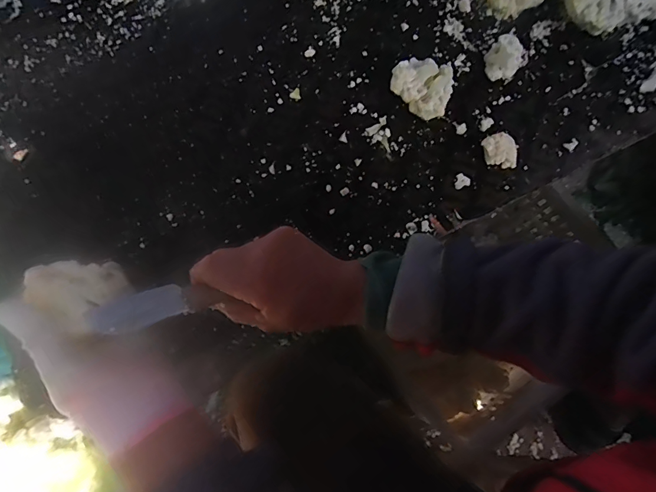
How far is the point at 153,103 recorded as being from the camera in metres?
0.54

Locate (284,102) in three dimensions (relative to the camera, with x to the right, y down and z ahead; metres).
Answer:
(-0.058, -0.190, 0.541)

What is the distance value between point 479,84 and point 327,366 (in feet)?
1.36

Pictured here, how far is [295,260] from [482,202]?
0.31 metres

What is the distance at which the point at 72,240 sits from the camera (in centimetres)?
49.5

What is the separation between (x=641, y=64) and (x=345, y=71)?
16.89 inches

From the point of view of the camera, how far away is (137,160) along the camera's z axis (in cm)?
52.2

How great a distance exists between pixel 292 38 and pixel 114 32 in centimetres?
24.8

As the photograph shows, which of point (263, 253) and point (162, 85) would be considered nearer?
point (263, 253)

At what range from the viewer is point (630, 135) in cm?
56.8

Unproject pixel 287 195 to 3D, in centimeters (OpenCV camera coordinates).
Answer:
(-5.0, -6.3, 51.2)

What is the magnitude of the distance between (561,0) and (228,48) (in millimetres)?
464

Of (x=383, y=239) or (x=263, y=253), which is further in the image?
(x=383, y=239)

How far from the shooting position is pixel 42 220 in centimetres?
50.6

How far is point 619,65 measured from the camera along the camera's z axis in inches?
23.12

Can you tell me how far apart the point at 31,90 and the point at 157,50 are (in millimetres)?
176

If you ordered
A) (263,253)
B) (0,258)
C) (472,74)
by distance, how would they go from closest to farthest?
(263,253) → (0,258) → (472,74)

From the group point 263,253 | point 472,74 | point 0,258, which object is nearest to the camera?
point 263,253

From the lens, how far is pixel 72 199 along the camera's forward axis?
51.5 cm

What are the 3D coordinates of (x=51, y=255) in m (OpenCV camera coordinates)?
(-0.328, 0.012, 0.487)

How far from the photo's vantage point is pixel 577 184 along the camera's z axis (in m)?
0.92

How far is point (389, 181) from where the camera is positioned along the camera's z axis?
0.52 m
